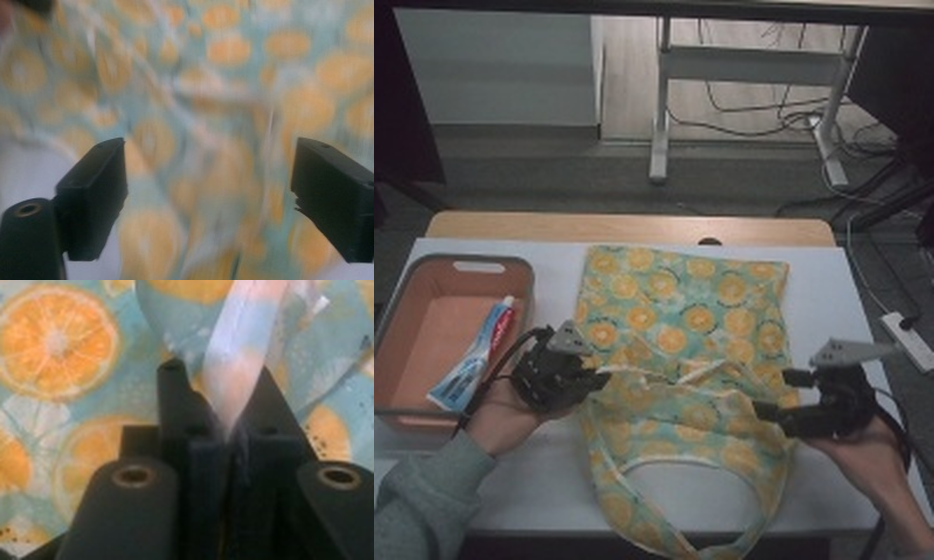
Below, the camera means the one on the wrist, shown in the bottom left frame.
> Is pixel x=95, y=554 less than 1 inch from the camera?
No
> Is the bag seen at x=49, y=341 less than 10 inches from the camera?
Yes
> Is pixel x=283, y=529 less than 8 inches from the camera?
Yes
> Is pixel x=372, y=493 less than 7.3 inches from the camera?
Yes
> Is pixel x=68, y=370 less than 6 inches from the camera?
No
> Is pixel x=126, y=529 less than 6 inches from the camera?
Yes
